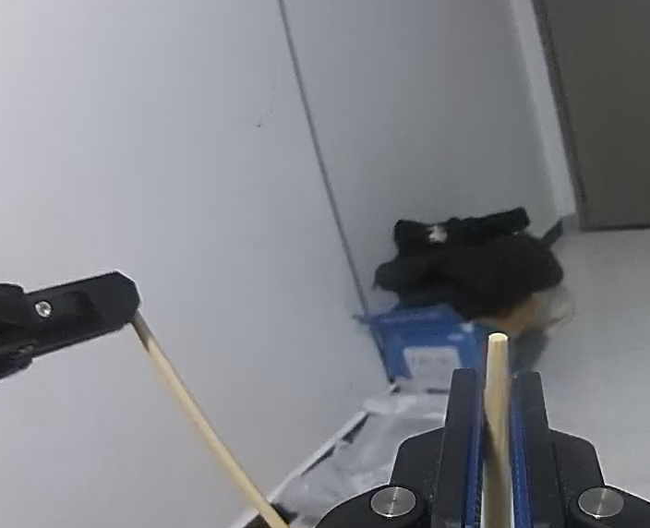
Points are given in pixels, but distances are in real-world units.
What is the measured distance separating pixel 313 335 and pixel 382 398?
9.81 inches

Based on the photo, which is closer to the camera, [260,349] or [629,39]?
[260,349]

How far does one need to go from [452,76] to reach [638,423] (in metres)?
1.300

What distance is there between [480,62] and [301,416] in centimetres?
146.5

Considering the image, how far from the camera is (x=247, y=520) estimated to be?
118.4 cm

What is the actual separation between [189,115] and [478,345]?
85.7 centimetres

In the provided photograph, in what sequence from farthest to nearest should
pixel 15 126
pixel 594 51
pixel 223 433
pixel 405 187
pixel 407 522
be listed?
1. pixel 594 51
2. pixel 405 187
3. pixel 223 433
4. pixel 15 126
5. pixel 407 522

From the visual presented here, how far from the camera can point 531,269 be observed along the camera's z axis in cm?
144.8

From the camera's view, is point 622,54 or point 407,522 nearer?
point 407,522

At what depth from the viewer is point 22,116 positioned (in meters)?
0.899

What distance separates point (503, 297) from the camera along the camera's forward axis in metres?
1.350

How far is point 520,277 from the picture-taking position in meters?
1.405

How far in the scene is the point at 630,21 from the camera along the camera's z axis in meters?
1.975

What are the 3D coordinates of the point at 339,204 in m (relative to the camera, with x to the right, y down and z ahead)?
(0.035, -0.151, 1.462)

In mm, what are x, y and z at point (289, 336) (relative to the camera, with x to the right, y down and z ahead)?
(-86, 166, 1324)

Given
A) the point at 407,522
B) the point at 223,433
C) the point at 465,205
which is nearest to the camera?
the point at 407,522

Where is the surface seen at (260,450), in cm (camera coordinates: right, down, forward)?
(-16.1, 41.2, 123.4)

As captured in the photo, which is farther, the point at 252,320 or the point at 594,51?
the point at 594,51

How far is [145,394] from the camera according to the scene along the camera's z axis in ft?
3.477

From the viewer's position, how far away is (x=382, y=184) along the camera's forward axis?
1.589m

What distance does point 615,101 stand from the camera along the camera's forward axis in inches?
85.06

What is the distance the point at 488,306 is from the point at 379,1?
3.175 feet

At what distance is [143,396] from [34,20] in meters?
0.721
